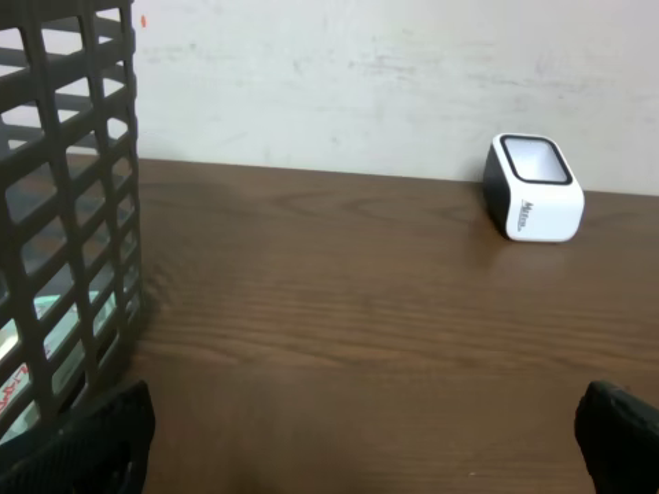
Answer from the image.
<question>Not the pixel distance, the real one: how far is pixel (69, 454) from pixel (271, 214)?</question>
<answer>432 millimetres.</answer>
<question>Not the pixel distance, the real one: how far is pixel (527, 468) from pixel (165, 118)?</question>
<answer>546 millimetres.</answer>
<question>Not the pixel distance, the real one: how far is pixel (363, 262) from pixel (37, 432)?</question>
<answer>369 millimetres.</answer>
